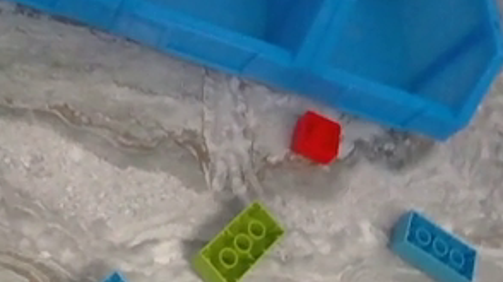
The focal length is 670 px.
To keep the lime green brick at (224, 262) from colliding with the red square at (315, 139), which sideways direction in the image should it not be moved, left or right?
Right.

If this image loads line by line from the bottom up, which of the lime green brick at (224, 262) or the red square appears on screen first?
The lime green brick.

Turn the image upside down: which of the lime green brick at (224, 262) or the red square would now appear higher?
The lime green brick.

Tap the red square on its left side, camera view. Does the red square end up closer or farther, relative to the lime green brick at (224, 262)?
Farther.

